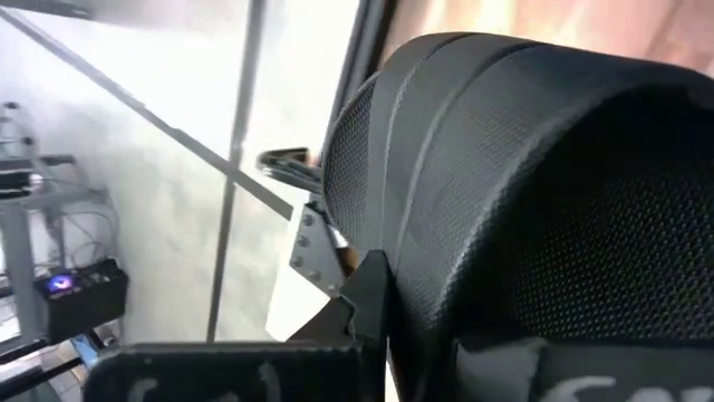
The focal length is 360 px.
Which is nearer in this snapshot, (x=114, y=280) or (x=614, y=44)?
(x=614, y=44)

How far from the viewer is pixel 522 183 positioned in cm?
6.2

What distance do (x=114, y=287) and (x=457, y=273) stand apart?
12.531 feet

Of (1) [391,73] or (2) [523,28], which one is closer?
(1) [391,73]

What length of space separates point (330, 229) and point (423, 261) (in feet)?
0.64

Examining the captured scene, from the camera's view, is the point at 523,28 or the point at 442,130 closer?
the point at 442,130

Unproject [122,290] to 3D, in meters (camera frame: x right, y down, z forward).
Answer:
(-2.131, 0.774, 3.203)

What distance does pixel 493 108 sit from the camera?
0.242 ft

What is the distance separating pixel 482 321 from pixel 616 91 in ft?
0.15

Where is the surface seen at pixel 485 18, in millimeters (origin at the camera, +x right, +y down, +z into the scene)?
(70, -103, 199)

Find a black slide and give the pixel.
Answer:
(524, 191)

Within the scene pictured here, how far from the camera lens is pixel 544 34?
0.19m

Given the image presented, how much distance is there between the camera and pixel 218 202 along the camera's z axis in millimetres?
2097

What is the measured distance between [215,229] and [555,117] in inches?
90.71

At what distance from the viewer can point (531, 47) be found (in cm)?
8.6

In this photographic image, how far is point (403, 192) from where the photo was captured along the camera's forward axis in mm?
94

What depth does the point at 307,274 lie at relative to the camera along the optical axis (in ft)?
0.94

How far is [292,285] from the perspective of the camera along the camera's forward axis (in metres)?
0.33
